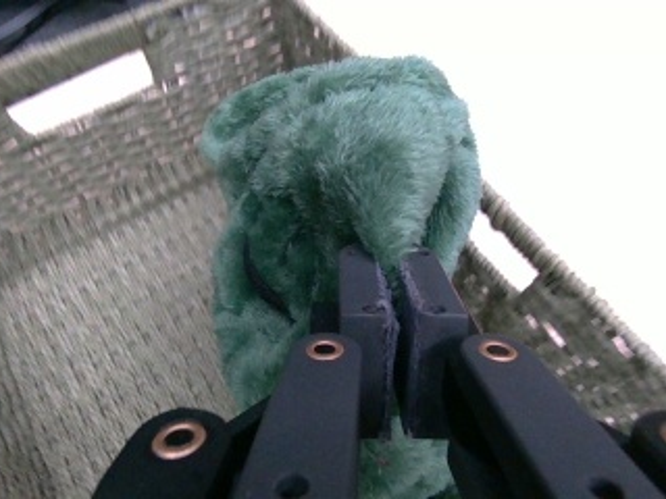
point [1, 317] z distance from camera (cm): 29.0
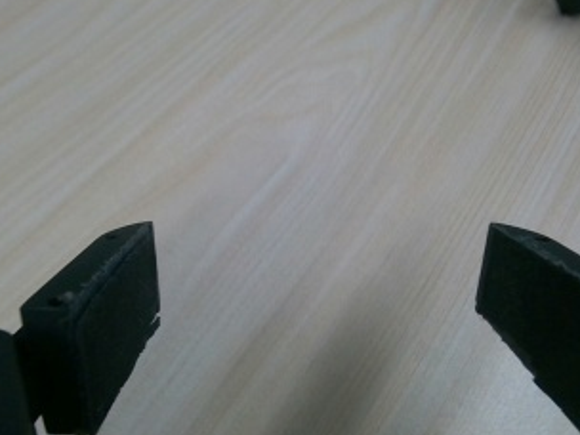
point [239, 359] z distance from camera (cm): 13.5
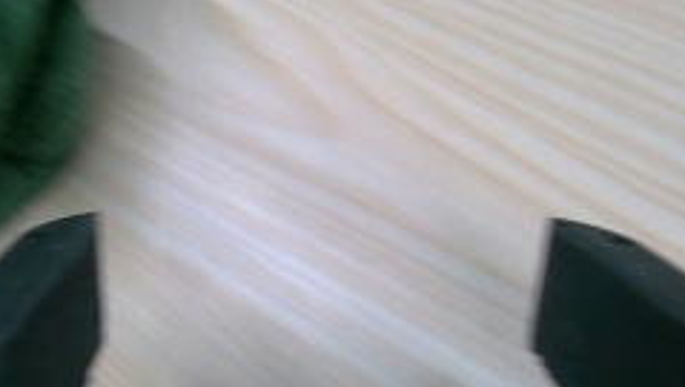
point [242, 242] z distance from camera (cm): 14.0
